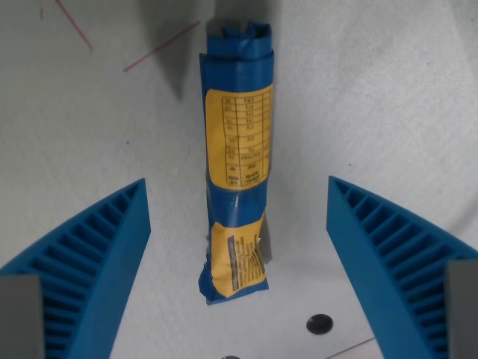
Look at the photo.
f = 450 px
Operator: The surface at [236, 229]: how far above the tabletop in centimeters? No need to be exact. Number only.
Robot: 4
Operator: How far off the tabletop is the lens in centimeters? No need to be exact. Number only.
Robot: 23
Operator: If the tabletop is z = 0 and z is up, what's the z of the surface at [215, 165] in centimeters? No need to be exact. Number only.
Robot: 3
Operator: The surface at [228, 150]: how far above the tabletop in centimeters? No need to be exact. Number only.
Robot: 3
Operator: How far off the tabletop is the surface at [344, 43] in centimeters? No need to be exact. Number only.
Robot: 0
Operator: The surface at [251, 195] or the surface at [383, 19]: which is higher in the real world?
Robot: surface at [251, 195]
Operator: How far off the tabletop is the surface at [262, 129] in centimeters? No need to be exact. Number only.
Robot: 3
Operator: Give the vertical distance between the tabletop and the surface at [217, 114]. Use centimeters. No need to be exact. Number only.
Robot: 3
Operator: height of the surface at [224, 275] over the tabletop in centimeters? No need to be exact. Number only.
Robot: 3
